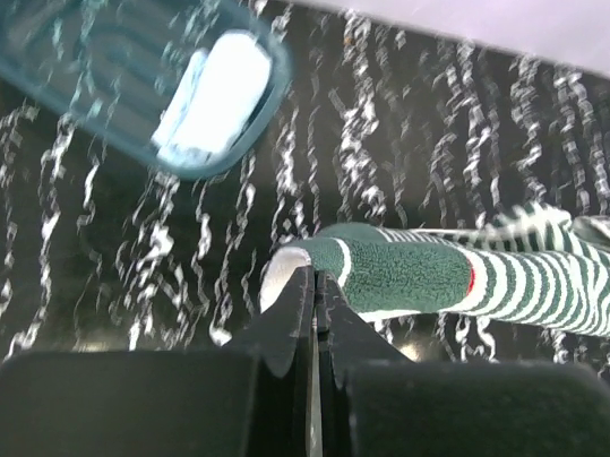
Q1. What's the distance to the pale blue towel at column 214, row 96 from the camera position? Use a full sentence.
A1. Looking through the camera, the pale blue towel at column 214, row 96 is about 54.5 cm away.

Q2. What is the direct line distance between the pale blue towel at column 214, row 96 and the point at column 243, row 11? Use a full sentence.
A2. As the crow flies, the pale blue towel at column 214, row 96 to the point at column 243, row 11 is 20.0 cm.

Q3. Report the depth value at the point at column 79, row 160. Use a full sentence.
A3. The estimated depth of the point at column 79, row 160 from the camera is 55.3 cm.

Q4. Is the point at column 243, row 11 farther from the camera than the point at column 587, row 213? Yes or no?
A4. No.

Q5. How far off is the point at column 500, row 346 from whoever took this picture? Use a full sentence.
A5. The point at column 500, row 346 lies at roughly 65.4 cm from the camera.

